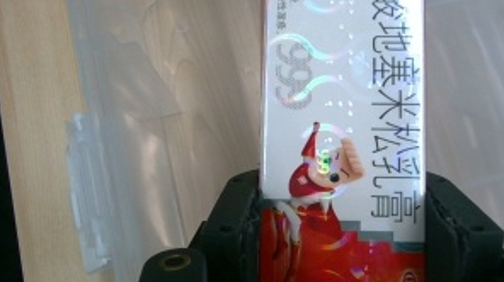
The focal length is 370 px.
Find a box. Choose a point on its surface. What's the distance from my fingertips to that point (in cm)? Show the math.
Where the fingertips would meet: at (333, 196), depth: about 11.2 cm
Box: at (343, 94), depth: about 9.2 cm
Ahead = object depth - fingertip depth = 9.2 - 11.2 = -2.0 cm
Right of the fingertips: about 0.1 cm
Down from the fingertips: about -2.6 cm
Total distance = sqrt(ahead^2 + right^2 + down^2) = sqrt((-2.0)^2 + 0.1^2 + (-2.6)^2) = 3.3 cm
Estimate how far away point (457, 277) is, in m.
0.073
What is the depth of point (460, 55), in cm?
28.3
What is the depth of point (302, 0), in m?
0.094
